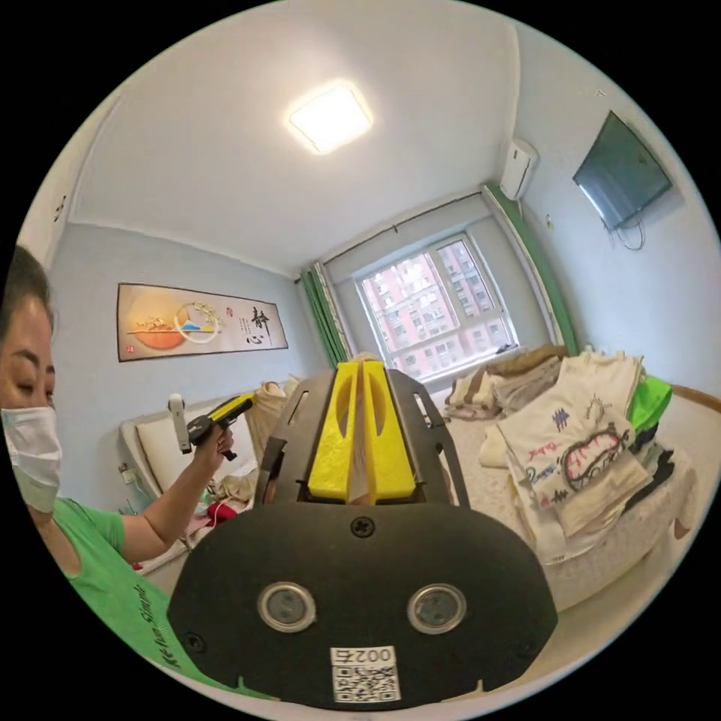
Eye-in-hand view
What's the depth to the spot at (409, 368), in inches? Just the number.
137.0
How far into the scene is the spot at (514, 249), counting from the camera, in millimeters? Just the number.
2506
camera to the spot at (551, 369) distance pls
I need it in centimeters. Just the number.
81.3
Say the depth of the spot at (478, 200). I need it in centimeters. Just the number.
251.0
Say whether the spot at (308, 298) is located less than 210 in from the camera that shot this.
yes
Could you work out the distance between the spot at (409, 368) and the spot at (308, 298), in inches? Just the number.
83.9
